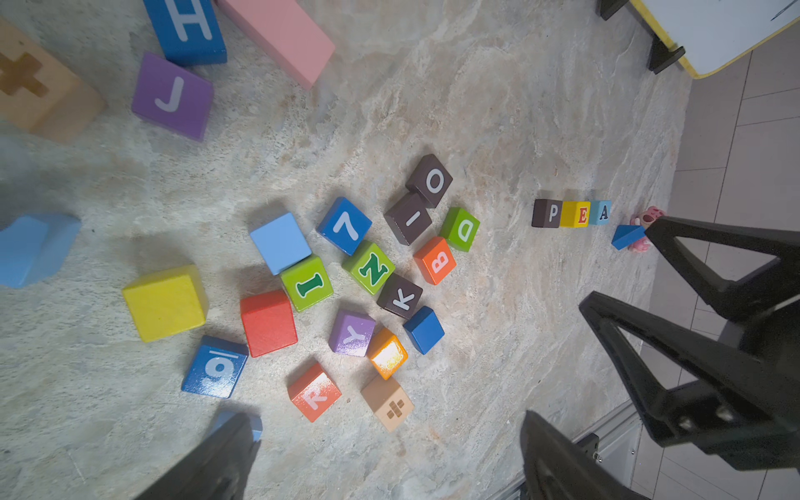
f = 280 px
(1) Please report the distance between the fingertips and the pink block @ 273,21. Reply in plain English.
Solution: The straight-line distance between the gripper tips and the pink block @ 273,21 is 19.9 cm.
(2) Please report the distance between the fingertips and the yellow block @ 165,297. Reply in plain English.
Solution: The straight-line distance between the gripper tips and the yellow block @ 165,297 is 13.0 cm.
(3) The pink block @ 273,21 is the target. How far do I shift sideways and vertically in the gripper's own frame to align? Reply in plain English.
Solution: The in-plane displacement from the gripper axis to the pink block @ 273,21 amounts to 6.4 cm to the left and 13.1 cm up.
